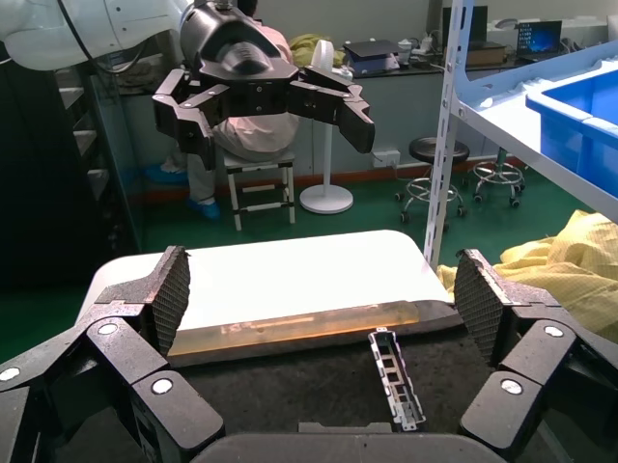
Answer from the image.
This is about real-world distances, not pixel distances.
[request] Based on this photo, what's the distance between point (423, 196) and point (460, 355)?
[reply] 82.3 in
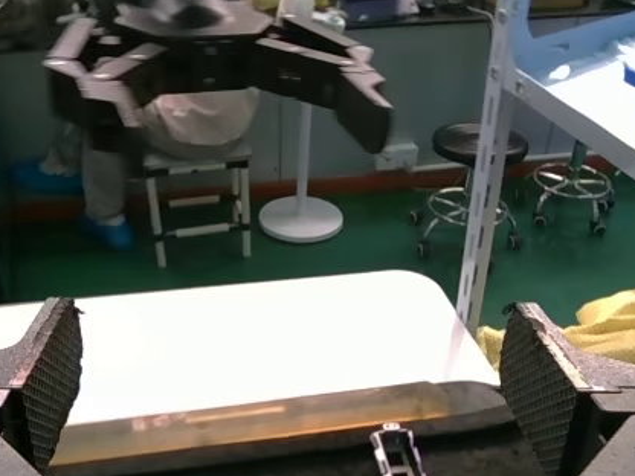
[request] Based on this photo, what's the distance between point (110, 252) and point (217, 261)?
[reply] 15.9 in
